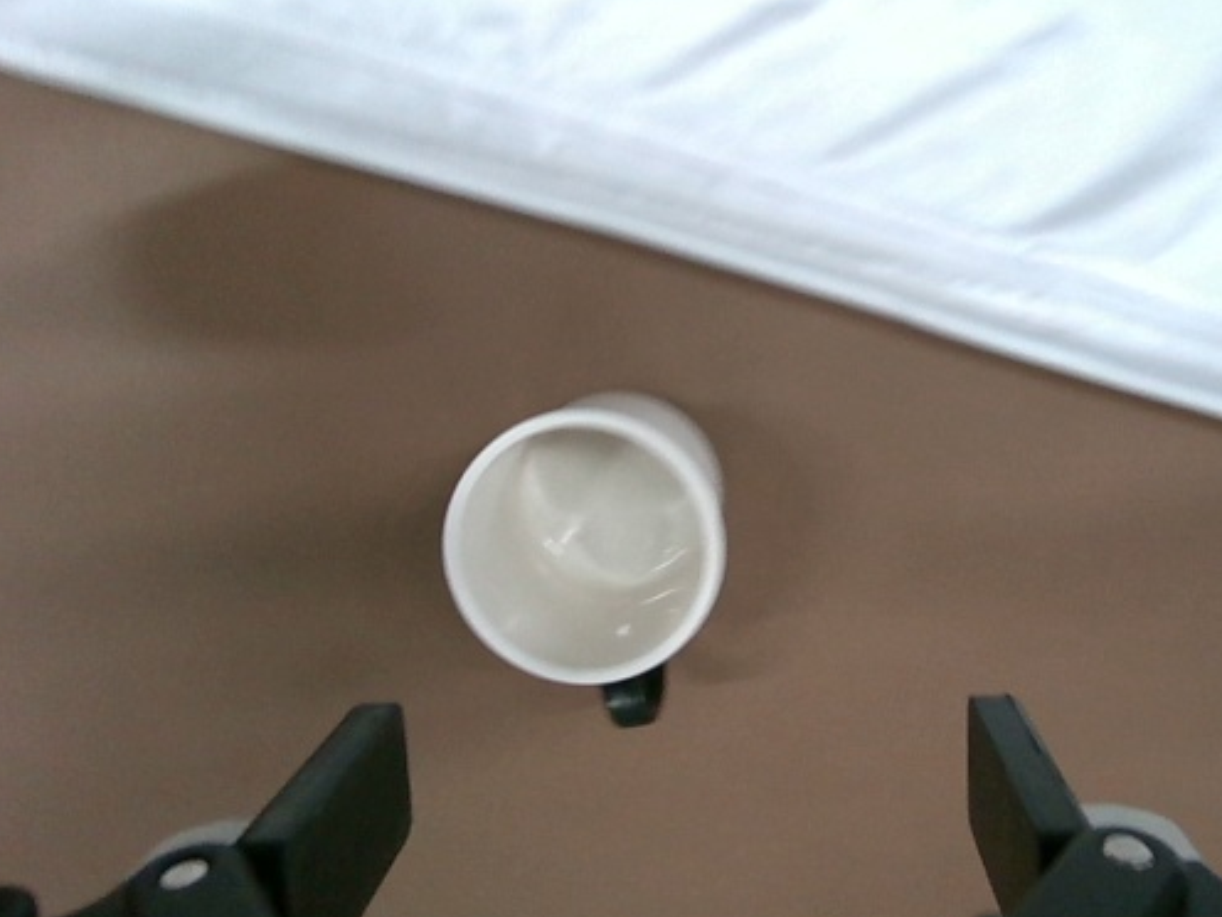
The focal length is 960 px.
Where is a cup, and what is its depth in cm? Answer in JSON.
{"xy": [582, 528], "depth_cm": 37.8}
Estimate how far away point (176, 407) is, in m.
0.395
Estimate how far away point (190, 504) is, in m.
0.398
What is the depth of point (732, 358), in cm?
39.0
